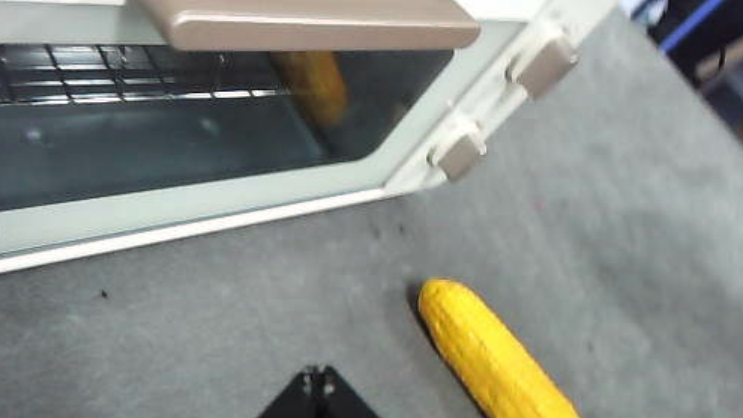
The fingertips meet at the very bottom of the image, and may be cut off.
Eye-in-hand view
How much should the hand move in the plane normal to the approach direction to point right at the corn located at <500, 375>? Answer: 10.7 centimeters to the right, 13.8 centimeters down
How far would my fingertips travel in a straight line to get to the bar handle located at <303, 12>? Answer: 13.8 centimeters
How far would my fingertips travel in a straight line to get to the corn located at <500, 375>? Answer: 30.2 centimeters
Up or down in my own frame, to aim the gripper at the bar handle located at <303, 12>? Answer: up
